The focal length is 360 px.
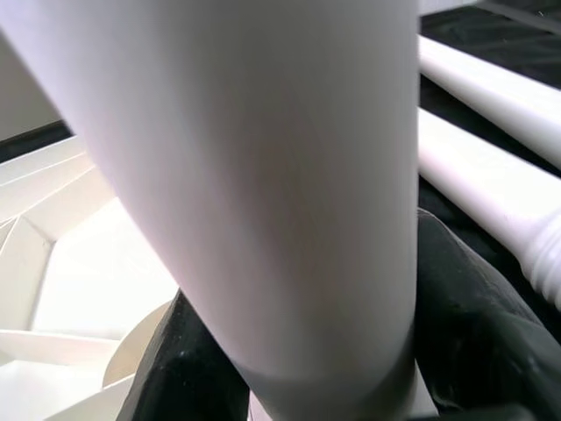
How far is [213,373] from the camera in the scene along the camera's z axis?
0.060m

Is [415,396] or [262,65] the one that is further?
[415,396]

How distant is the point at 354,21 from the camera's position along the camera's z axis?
0.135 feet

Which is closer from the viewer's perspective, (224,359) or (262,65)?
(262,65)

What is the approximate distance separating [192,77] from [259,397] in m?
0.055

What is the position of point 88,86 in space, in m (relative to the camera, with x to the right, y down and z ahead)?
(-0.024, -0.015, 0.044)

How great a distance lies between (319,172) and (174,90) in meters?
0.021

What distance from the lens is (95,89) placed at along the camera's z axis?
0.044 m

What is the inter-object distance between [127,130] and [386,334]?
49 mm

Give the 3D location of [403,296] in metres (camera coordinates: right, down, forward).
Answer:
(0.020, 0.014, 0.057)

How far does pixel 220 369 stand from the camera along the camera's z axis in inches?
2.37

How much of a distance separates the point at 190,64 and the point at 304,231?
2.7 cm

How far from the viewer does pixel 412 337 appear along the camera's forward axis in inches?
2.46

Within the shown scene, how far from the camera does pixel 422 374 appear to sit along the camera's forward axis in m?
0.064

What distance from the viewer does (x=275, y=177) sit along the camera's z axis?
0.048m

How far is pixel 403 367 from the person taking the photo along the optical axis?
0.207ft

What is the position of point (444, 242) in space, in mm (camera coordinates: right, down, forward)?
(31, 7, 68)

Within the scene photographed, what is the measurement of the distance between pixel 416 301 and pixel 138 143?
0.052 m

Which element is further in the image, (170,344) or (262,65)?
(170,344)

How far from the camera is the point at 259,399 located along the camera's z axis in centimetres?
6.5
